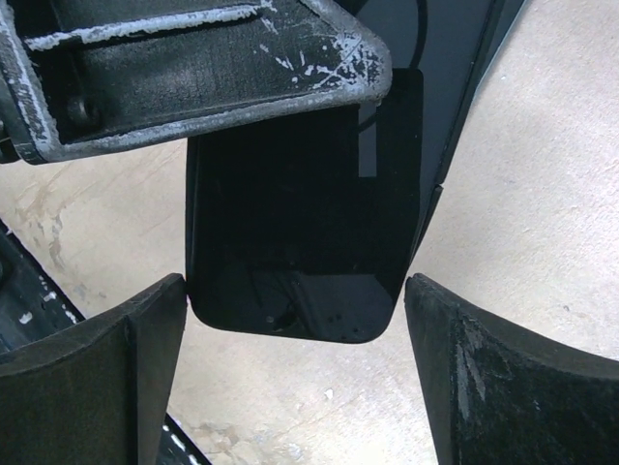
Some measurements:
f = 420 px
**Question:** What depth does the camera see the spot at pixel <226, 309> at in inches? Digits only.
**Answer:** 5.8

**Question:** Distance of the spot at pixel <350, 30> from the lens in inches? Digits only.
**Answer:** 4.0

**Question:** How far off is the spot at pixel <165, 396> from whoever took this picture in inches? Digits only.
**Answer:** 4.9

